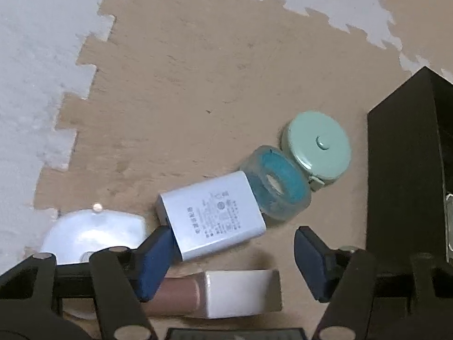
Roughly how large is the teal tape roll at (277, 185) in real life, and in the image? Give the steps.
Physical span ≈ 4.3 cm
Edges: (258, 147), (296, 215)
Span in pixels = √((296 − 258)² + (215 − 147)²) = 78 px
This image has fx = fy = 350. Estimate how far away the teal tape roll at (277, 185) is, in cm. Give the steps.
Depth = focal length × physical span / span in pixels = 350 × 4.3 / 78 = 19.3 cm
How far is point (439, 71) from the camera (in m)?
0.356
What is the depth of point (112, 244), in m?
0.149
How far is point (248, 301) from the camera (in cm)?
14.4
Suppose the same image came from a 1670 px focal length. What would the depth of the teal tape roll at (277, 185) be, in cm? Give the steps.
Depth = focal length × physical span / span in pixels = 1670 × 4.3 / 78 = 92.1 cm
